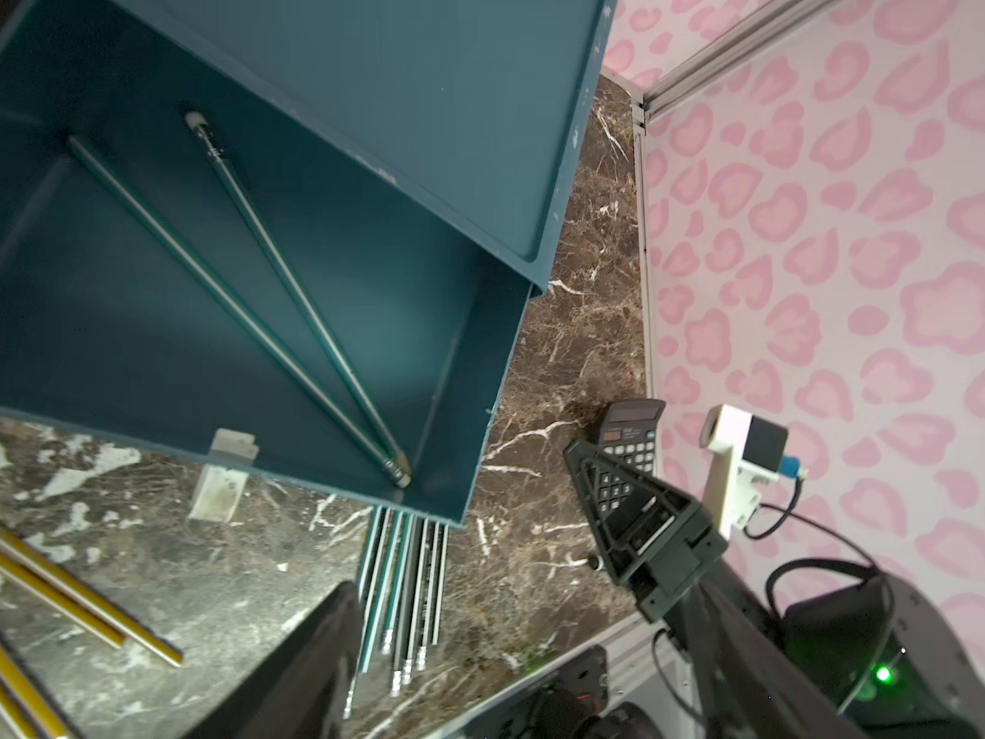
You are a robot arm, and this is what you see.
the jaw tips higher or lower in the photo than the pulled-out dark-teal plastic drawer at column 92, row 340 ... Lower.
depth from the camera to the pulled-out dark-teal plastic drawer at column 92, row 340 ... 16.0 cm.
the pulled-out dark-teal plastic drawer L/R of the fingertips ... Left.
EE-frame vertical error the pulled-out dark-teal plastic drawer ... 2.5 cm up.
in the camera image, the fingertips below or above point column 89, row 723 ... Above.
